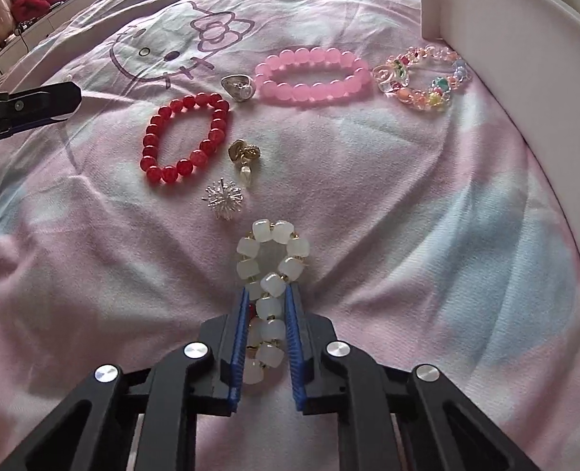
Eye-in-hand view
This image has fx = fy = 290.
Which is further off, the surface at [403, 262] or the surface at [309, 171]? Answer in a sentence.
As for the surface at [403, 262] and the surface at [309, 171], the farther away is the surface at [309, 171].
Compute the depth of the surface at [184, 201] in camera coordinates. Answer in a sentence.
The depth of the surface at [184, 201] is 143 millimeters.
The surface at [236, 52] — depth? Answer in a sentence.
Measured from the camera, the surface at [236, 52] is 203 millimeters away.
